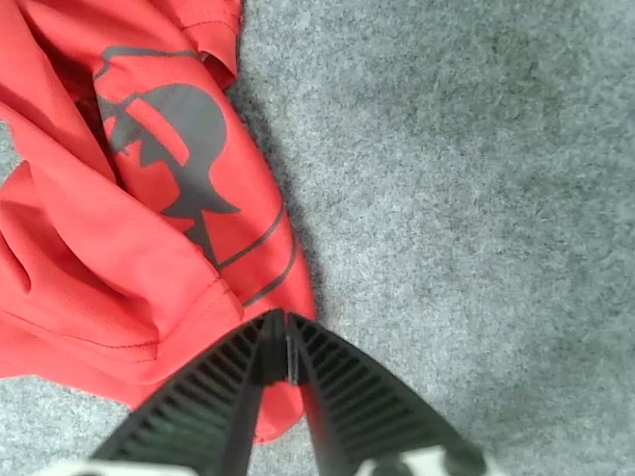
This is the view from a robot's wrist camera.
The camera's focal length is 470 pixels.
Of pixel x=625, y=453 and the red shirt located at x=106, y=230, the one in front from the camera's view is the red shirt located at x=106, y=230.
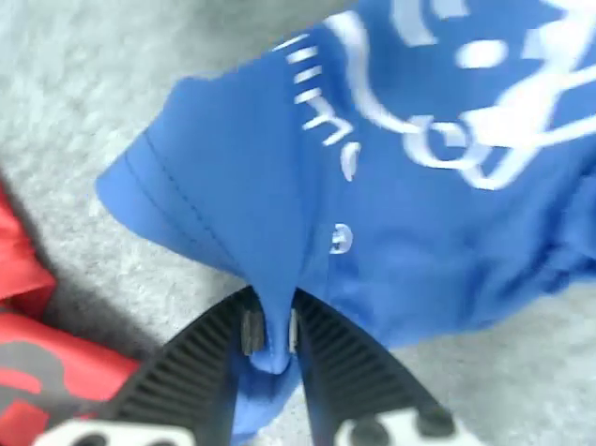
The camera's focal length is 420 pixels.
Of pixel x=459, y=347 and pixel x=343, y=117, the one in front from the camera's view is pixel x=343, y=117.
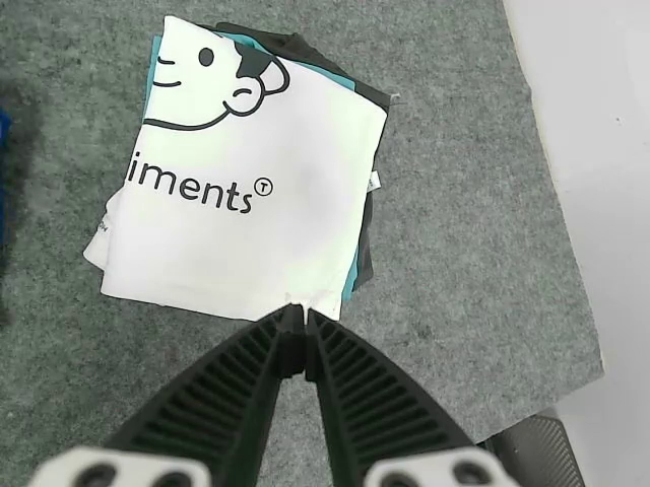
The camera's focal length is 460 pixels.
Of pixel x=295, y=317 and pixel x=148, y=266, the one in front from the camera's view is pixel x=295, y=317.
